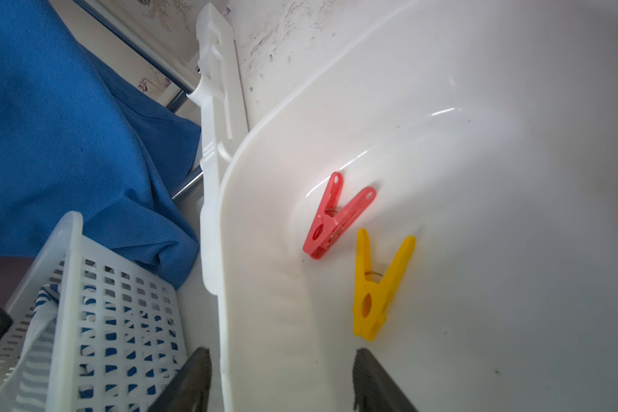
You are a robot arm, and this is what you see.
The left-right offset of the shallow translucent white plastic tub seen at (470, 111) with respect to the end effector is 10.3 centimetres right.
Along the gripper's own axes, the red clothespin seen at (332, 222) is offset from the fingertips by 3.3 centimetres right, 1.6 centimetres up and 7.8 centimetres forward.
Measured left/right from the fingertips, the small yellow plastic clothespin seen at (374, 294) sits 4.9 centimetres right.
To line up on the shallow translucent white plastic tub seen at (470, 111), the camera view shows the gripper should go up.
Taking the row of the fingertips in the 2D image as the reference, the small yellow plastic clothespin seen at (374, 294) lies above it.
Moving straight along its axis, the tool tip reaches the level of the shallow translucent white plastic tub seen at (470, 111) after 8.4 centimetres.
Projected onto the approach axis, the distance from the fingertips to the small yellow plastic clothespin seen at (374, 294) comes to 3.9 centimetres.
